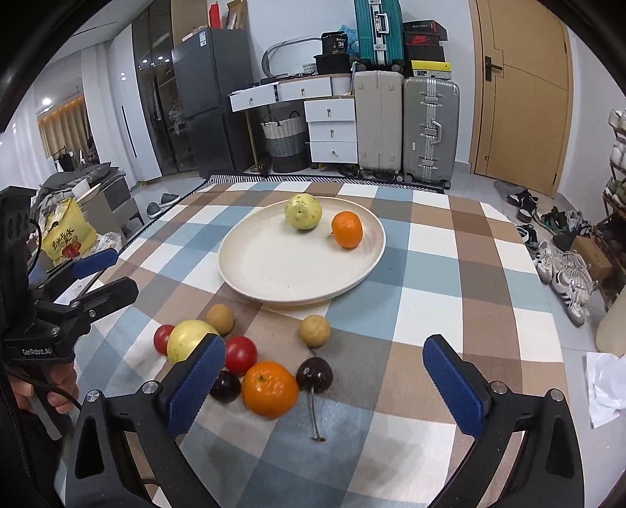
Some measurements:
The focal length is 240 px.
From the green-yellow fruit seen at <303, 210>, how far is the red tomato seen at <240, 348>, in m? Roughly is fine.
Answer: Close to 0.20 m.
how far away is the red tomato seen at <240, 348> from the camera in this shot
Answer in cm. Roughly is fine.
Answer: 18 cm or so.
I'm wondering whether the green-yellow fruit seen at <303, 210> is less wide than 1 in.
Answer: Nope.
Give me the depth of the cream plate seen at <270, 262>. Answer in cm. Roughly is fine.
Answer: It's 30 cm away.
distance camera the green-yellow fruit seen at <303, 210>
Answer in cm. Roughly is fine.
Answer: Looks like 31 cm.
